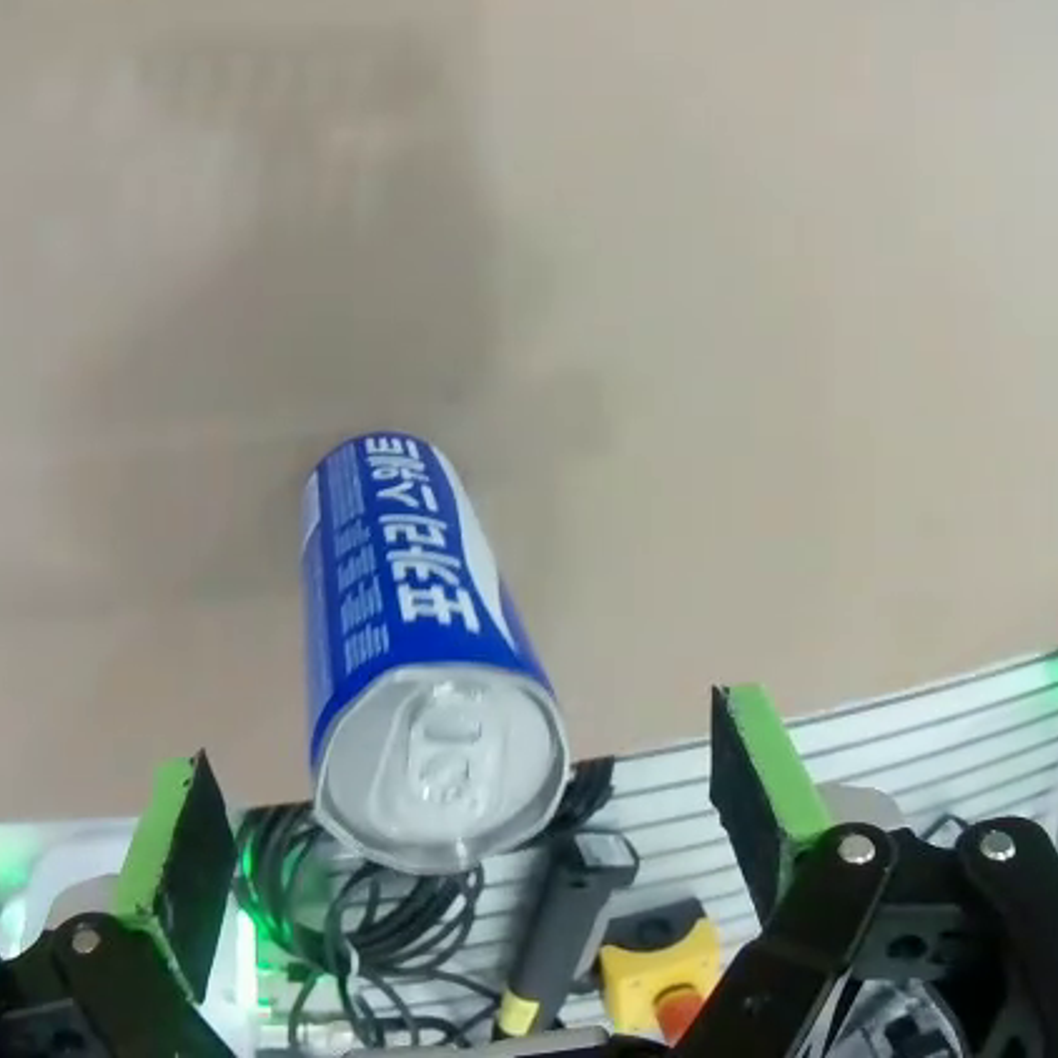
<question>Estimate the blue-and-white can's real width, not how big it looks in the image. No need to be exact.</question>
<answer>Approx. 5 cm</answer>
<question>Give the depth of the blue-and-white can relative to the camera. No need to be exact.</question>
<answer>Approx. 16 cm</answer>
